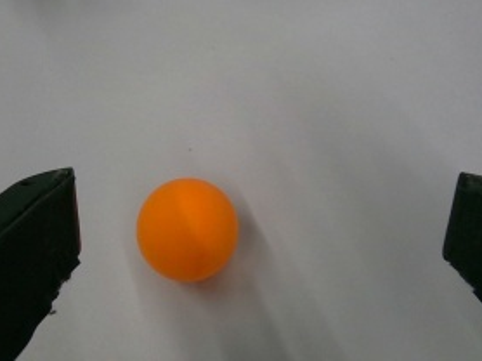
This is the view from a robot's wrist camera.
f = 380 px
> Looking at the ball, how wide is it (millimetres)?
38 millimeters
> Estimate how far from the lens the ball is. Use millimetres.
135 millimeters
